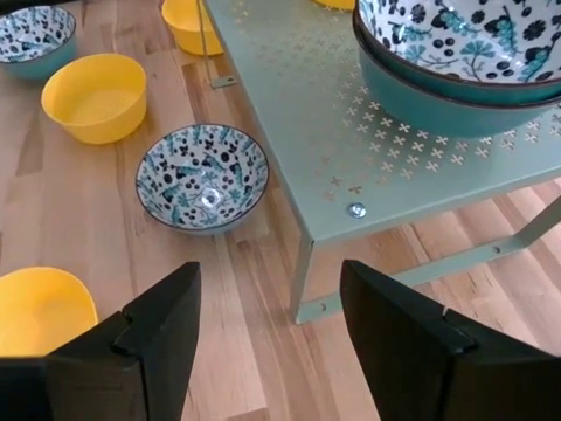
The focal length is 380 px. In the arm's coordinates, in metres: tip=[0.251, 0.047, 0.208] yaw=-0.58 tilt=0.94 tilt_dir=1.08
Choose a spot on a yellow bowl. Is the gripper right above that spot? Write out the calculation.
Yellow bowl: pixel (94, 98)
Where the gripper would land: (286, 390)
Error right in the image: about -0.218 m
Error up in the image: about 0.334 m
Image right, in the arm's axes = (cos(yaw), sin(yaw)) = (cos(-0.58), sin(-0.58)) = (0.836, -0.548)
Image up, in the arm's axes = (-sin(yaw), cos(yaw)) = (0.548, 0.836)
Move = error right * image right + error up * image up = -0.218 * (0.836, -0.548) + 0.334 * (0.548, 0.836) = (0.001, 0.399) m
New position = tip + move = (0.251, 0.047) + (0.001, 0.399) = (0.252, 0.446) m
Length of the move = sqrt(0.001^2 + 0.399^2) = 0.399 m
Lined up (within 0.02 m)? 0.399 >= 0.02, so no
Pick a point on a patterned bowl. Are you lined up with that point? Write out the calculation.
Patterned bowl: pixel (493, 52)
Where the gripper would land: (286, 390)
Error right in the image: about 0.135 m
Error up in the image: about 0.154 m
Image right, in the arm's axes = (cos(yaw), sin(yaw)) = (cos(-0.58), sin(-0.58)) = (0.836, -0.548)
Image up, in the arm's axes = (-sin(yaw), cos(yaw)) = (0.548, 0.836)
Move = error right * image right + error up * image up = 0.135 * (0.836, -0.548) + 0.154 * (0.548, 0.836) = (0.197, 0.055) m
New position = tip + move = (0.251, 0.047) + (0.197, 0.055) = (0.448, 0.102) m
Length of the move = sqrt(0.197^2 + 0.055^2) = 0.205 m
Lined up (within 0.02 m)? 0.205 >= 0.02, so no
